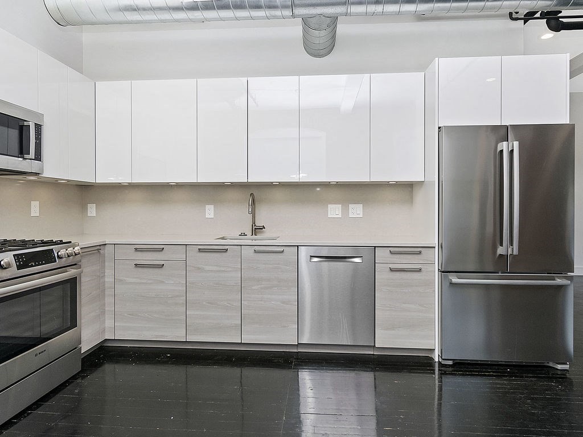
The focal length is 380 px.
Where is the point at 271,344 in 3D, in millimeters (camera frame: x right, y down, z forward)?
(-155, 998, 3039)

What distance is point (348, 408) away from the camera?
2170 millimetres

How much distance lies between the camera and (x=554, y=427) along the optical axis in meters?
1.99

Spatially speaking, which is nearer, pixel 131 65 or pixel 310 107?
pixel 310 107

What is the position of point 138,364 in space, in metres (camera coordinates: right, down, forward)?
(-1.11, 1.06, 2.80)

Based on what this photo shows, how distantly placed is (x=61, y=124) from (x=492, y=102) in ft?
10.6

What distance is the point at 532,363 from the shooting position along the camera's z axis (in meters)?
2.81

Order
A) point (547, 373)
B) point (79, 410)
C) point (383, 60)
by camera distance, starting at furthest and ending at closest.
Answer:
point (383, 60) → point (547, 373) → point (79, 410)

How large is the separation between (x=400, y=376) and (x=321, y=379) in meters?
0.53

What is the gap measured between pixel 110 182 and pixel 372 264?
2338mm

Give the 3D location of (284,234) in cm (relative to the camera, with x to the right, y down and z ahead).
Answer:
(-7, 15, 360)

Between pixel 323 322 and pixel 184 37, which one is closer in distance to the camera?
pixel 323 322

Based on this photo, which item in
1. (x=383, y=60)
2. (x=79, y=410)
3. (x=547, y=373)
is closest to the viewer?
(x=79, y=410)

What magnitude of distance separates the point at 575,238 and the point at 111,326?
7.28 metres

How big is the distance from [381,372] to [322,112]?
6.72 ft

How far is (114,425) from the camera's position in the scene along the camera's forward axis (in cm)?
200

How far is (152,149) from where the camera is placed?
10.8ft

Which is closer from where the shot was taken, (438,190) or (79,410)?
(79,410)

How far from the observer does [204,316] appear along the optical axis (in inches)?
119

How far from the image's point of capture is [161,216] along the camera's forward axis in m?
3.70

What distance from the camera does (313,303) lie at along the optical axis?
9.75ft

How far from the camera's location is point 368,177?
3.16 m

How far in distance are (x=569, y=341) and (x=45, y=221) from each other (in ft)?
13.5
